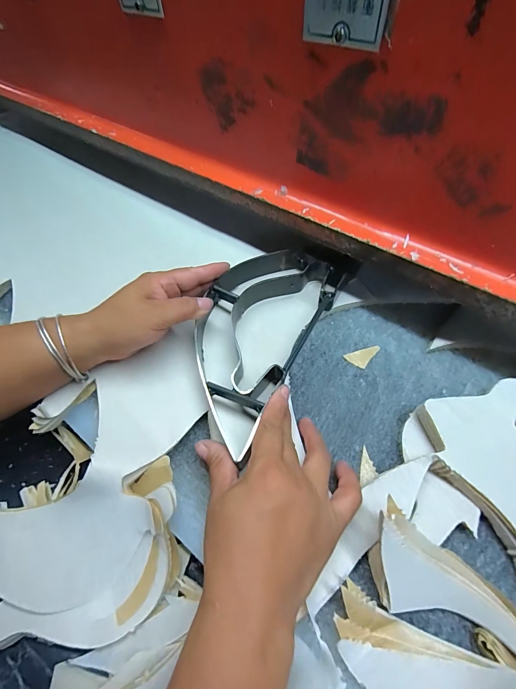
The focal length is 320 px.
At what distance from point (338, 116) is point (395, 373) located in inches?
9.19

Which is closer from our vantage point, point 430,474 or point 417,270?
point 430,474

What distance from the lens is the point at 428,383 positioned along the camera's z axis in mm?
317

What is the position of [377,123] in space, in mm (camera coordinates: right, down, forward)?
(91, -168, 247)

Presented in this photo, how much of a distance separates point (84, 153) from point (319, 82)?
0.430 m

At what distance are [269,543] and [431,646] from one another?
0.430ft

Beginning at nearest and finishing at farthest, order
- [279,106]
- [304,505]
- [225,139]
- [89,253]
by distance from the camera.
[304,505], [279,106], [225,139], [89,253]

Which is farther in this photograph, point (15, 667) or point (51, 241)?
point (51, 241)

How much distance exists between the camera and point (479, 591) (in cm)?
21.8

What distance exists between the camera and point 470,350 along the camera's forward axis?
1.093 ft

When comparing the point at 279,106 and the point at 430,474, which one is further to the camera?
the point at 279,106

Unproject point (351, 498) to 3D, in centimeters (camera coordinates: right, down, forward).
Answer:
(6.8, 11.1, 23.6)

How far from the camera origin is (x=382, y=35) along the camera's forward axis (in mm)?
210

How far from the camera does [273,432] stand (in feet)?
0.802

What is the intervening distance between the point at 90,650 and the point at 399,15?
47.4cm

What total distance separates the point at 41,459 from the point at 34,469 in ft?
0.034

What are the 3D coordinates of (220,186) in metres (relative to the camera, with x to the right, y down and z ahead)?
(-0.043, -0.181, 0.373)

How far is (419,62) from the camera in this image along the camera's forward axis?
0.205 metres

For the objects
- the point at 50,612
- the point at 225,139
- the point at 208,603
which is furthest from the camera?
the point at 225,139

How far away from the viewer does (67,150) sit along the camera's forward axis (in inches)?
21.44

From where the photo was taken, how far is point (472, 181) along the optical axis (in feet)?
0.773

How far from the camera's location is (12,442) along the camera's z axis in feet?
1.115

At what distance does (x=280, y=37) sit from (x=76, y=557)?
0.428 m
